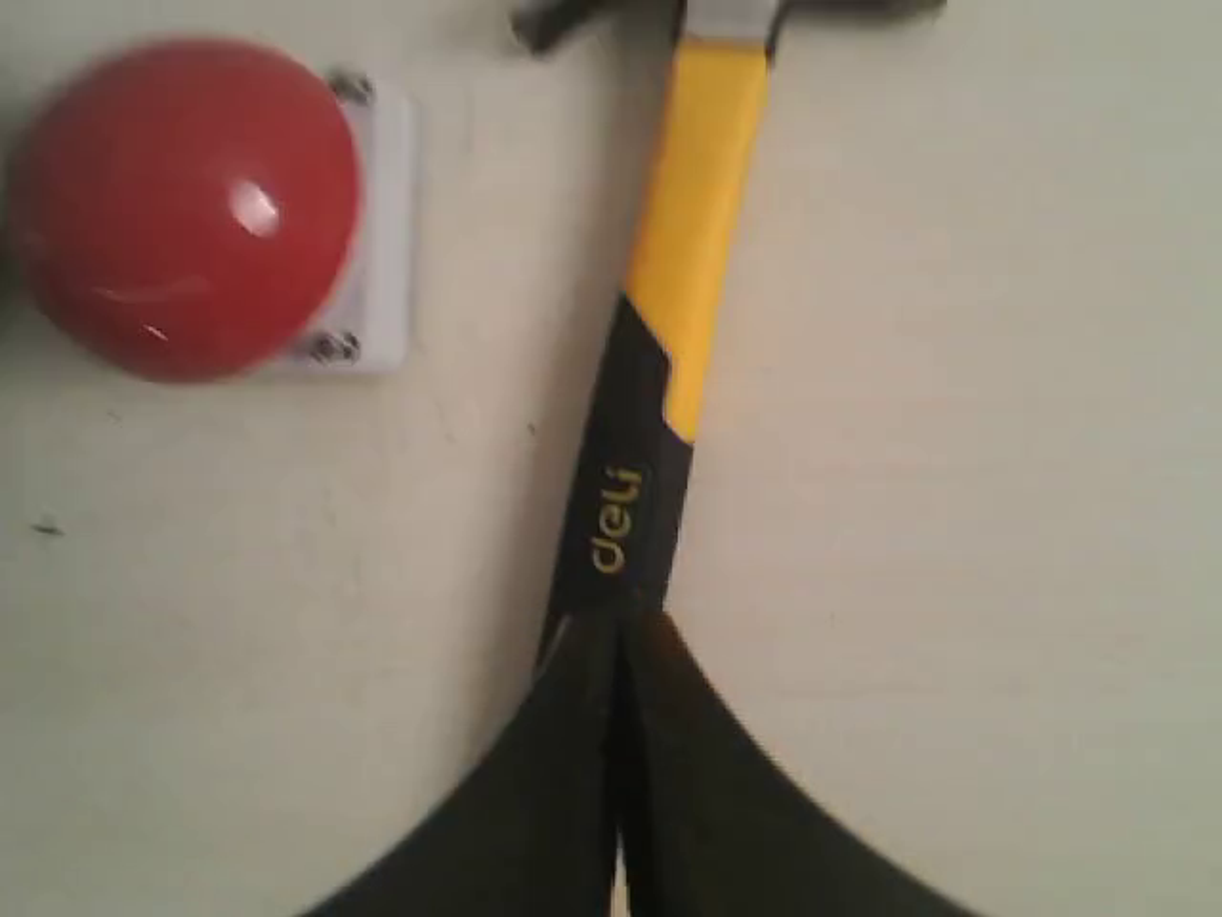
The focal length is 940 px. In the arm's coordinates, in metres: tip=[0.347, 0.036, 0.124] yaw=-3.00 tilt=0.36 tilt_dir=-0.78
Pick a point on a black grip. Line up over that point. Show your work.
Black grip: at (623, 518)
Where the gripper would land: (719, 507)
Offset right in the image ≈ -0.023 m
Offset up in the image ≈ 0.000 m
Image right, in the arm's axes = (cos(yaw), sin(yaw)) = (cos(-3.00), sin(-3.00)) = (-0.990, -0.141)
Image up, in the arm's axes = (-sin(yaw), cos(yaw)) = (0.141, -0.990)
Move = offset right × image right + offset up × image up = -0.023 × (-0.990, -0.141) + 0.000 × (0.141, -0.990) = (0.023, 0.003) m
Goal = tip + move = (0.347, 0.036) + (0.023, 0.003) = (0.370, 0.039) m
Length of the move = √(0.023² + 0.003²) = 0.023 m
Already lined up (within 0.02 m)? 0.023 ≥ 0.02, so no
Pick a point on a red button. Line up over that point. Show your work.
Red button: at (186, 209)
Where the gripper would land: (719, 507)
Offset right in the image ≈ -0.125 m
Offset up in the image ≈ 0.074 m
Image right, in the arm's axes = (cos(yaw), sin(yaw)) = (cos(-3.00), sin(-3.00)) = (-0.990, -0.141)
Image up, in the arm's axes = (-sin(yaw), cos(yaw)) = (0.141, -0.990)
Move = offset right × image right + offset up × image up = -0.125 × (-0.990, -0.141) + 0.074 × (0.141, -0.990) = (0.134, -0.056) m
Goal = tip + move = (0.347, 0.036) + (0.134, -0.056) = (0.481, -0.020) m
Length of the move = √(0.134² + (-0.056)²) = 0.145 m
Already lined up (within 0.02 m)? 0.145 ≥ 0.02, so no
